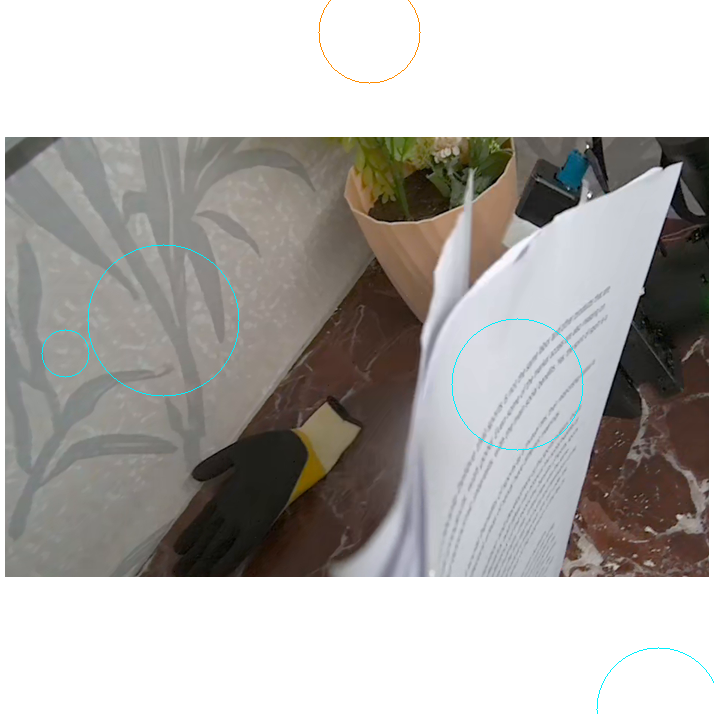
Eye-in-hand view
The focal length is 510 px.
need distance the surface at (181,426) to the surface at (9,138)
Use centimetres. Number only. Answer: 32.1
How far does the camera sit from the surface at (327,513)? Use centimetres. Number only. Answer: 57.2
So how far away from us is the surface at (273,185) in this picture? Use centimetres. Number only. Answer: 69.3
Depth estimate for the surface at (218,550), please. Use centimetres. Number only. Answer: 56.6
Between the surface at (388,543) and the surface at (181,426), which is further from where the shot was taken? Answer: surface at (181,426)
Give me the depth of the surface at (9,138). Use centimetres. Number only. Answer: 46.1
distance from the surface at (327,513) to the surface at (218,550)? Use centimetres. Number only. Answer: 11.8
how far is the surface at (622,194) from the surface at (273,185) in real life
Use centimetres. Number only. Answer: 62.5
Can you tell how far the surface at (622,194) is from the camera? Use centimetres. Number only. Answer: 11.4
